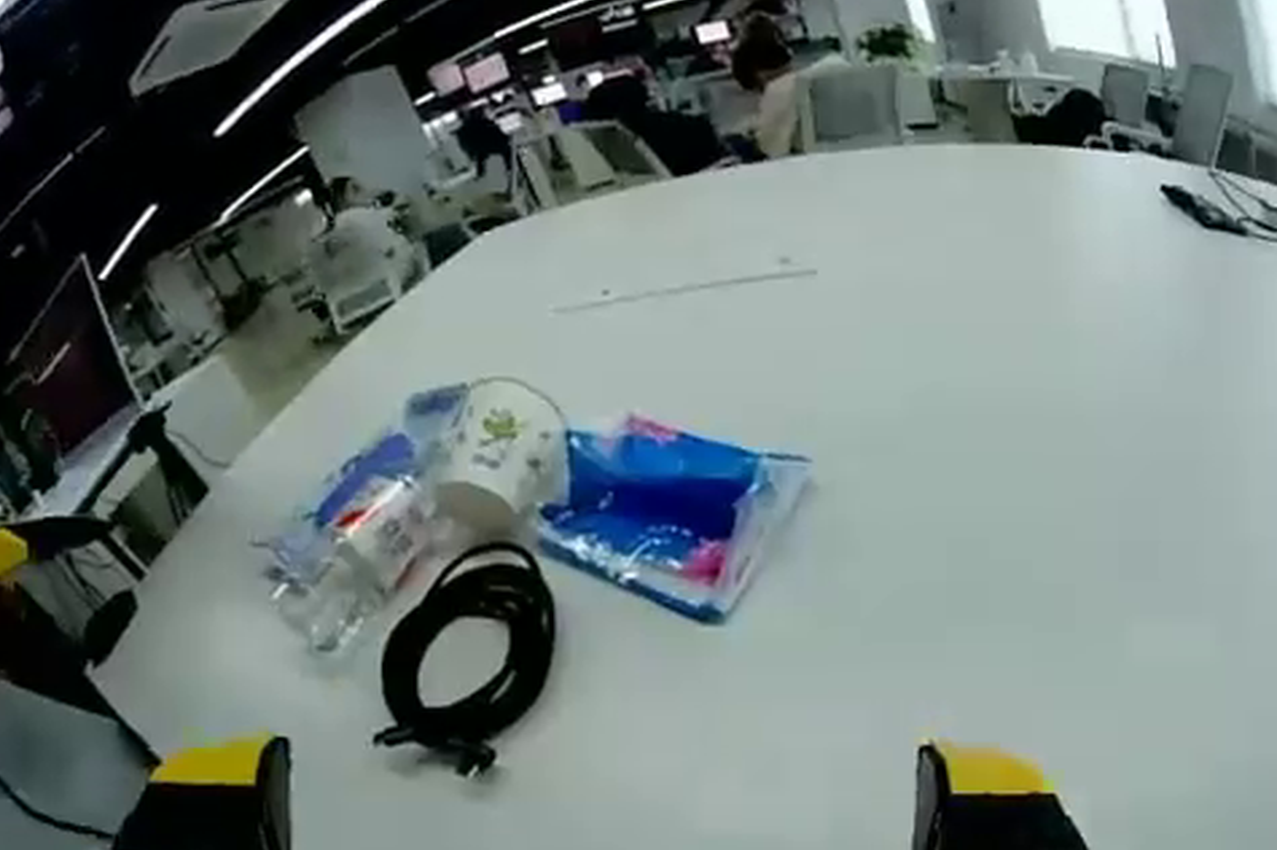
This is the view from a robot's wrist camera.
Prompt: For an observer way out past the white paper cup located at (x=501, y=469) and the long white strip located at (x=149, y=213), facing the camera, which would be the background object, the white paper cup or the long white strip?
Response: the white paper cup

Prompt: If a robot asked for the item further left, in the camera's view, chose wrongly, which did it take, the white paper cup or the long white strip?
Response: the white paper cup

Prompt: Scanning the image column by column from left to right, which do you reach first, the long white strip or the white paper cup?
Response: the long white strip

Prompt: Suppose the image is a map with north at the bottom. Is the white paper cup north of the long white strip?
Response: yes

Prompt: Treating the image as a 2D array with row 0 at the bottom, is the long white strip in a higher-numbered row than the white paper cup?
Response: yes

